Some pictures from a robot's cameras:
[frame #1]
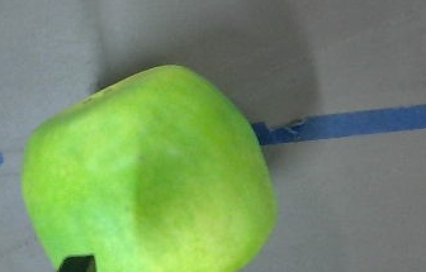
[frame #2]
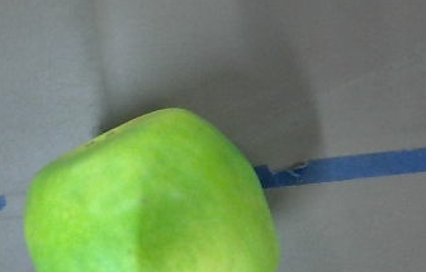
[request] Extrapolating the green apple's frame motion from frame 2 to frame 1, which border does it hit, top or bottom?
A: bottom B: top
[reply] B: top
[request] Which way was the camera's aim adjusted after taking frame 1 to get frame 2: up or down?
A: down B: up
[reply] B: up
